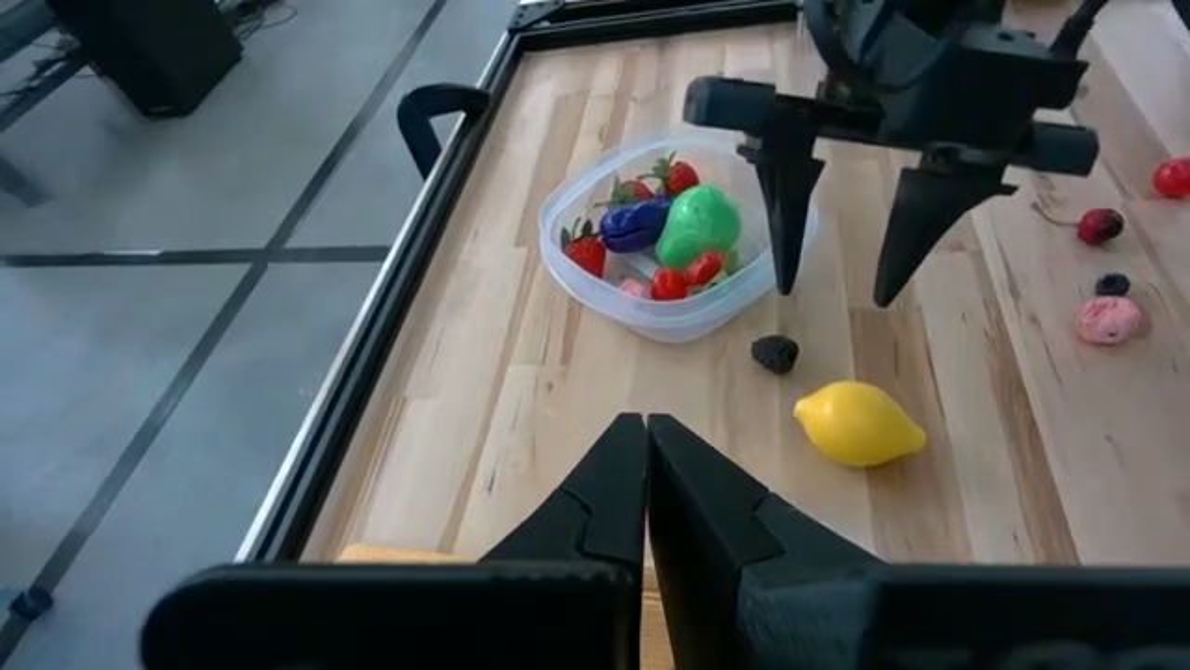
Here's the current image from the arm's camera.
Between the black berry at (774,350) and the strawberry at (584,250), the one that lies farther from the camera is the strawberry.
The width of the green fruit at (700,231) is 55 millimeters.
